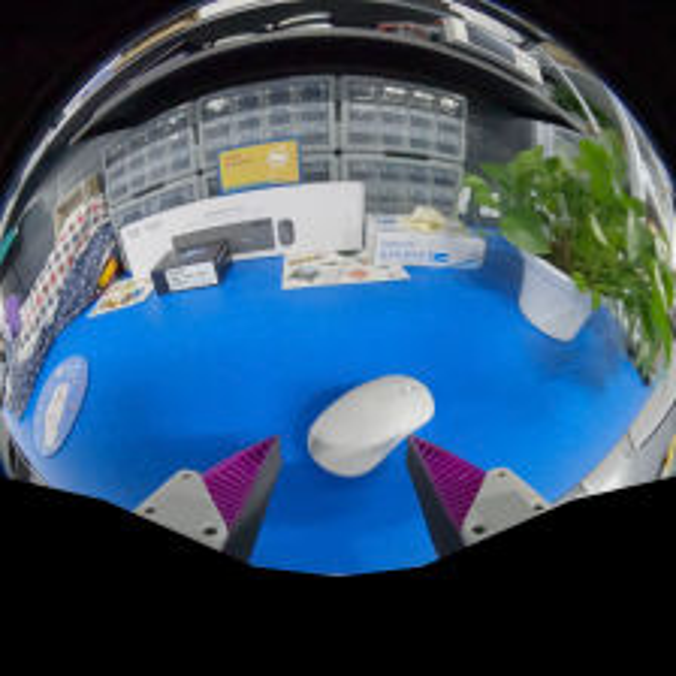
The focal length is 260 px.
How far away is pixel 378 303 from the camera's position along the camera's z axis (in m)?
0.37

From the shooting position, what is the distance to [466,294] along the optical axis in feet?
1.27

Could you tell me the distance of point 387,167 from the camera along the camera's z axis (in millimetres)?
453

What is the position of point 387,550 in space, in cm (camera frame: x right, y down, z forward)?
(3.6, 15.6, 14.2)

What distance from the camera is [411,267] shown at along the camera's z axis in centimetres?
45.1

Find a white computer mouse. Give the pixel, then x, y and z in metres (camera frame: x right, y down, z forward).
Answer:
[366,424], at (0.021, 0.066, 0.192)

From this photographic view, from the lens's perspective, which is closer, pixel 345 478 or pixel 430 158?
pixel 345 478

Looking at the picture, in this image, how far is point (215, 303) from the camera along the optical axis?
1.246ft

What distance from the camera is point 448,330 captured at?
0.32 metres

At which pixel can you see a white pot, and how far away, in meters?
(553, 300), 0.273 meters

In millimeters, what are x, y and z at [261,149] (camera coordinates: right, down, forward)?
(-133, -322, 352)

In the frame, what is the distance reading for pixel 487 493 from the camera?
7.7 centimetres

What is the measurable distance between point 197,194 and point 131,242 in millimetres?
186

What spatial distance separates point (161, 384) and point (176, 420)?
0.06 m

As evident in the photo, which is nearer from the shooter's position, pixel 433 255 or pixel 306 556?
pixel 306 556

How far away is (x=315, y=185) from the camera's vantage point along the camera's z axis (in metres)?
0.41

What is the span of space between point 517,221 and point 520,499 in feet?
1.00

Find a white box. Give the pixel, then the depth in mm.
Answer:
(242, 230), 449 mm

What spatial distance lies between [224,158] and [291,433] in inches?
17.60

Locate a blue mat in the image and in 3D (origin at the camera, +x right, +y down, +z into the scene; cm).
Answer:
(212, 378), at (-14.0, 4.6, 26.8)
